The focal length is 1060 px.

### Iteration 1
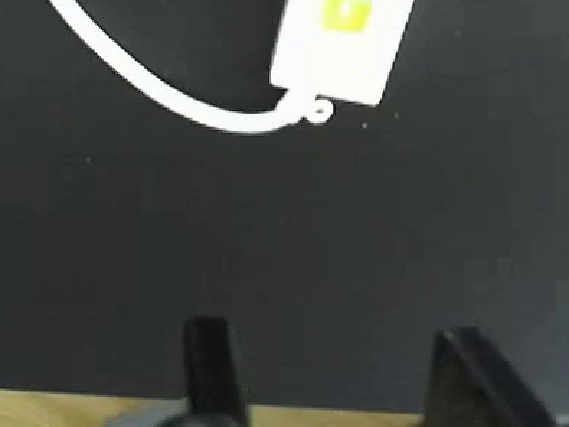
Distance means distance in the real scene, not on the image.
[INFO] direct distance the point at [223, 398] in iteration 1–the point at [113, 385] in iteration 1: 53.9 centimetres

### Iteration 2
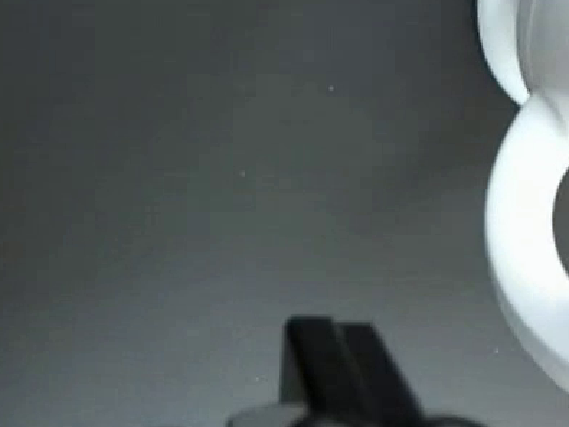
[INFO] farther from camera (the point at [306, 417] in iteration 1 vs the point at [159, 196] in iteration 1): the point at [306, 417] in iteration 1
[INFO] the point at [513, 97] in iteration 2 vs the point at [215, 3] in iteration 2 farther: the point at [513, 97] in iteration 2
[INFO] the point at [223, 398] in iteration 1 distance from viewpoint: 13.9 centimetres
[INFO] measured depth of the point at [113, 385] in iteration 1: 66.1 centimetres
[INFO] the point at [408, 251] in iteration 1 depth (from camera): 57.0 centimetres
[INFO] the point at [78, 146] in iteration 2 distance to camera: 37.5 centimetres
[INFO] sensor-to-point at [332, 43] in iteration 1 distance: 46.2 centimetres
